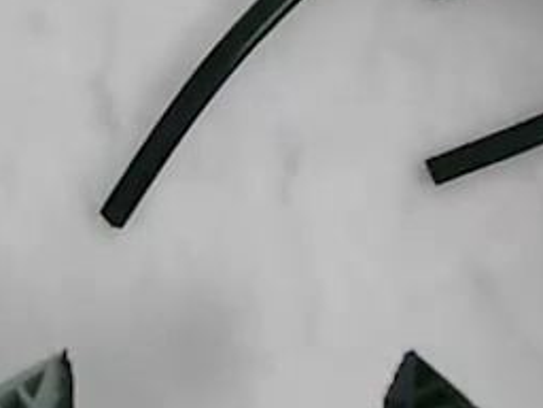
Operator: How far does the spot at [138, 156] lie from the point of view of this shot in inches?
Robot: 5.7
Operator: What depth does the camera see the spot at [1, 154] at in inches?
Robot: 5.8
Operator: depth of the spot at [124, 185]
Measure in inches.
Robot: 5.7
Operator: I'd like the distance from the camera to the spot at [60, 192]. Measure in inches.
Robot: 5.8
